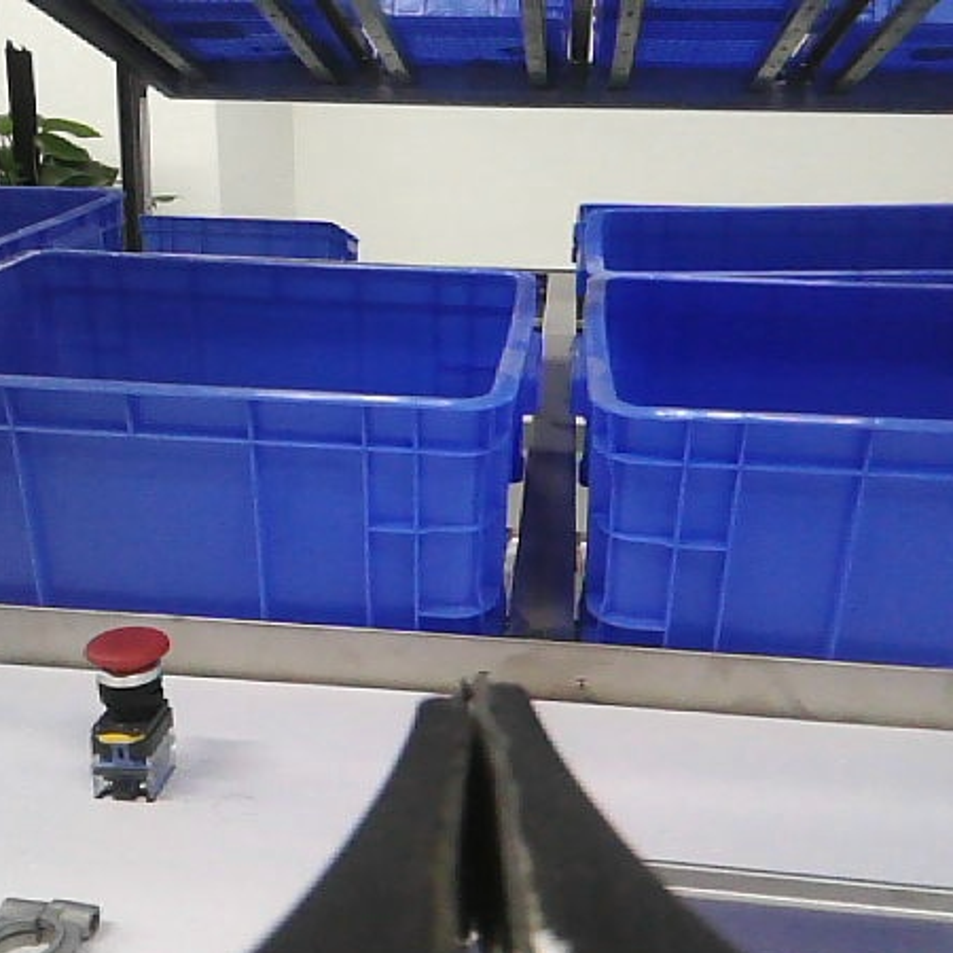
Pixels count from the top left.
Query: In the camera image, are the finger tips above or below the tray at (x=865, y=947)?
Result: above
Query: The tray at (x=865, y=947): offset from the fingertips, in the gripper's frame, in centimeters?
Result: 15.4 cm right / 24.1 cm down / 22.3 cm forward
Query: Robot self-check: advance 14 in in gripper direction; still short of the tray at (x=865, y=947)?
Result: no
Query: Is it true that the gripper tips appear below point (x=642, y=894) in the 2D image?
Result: no
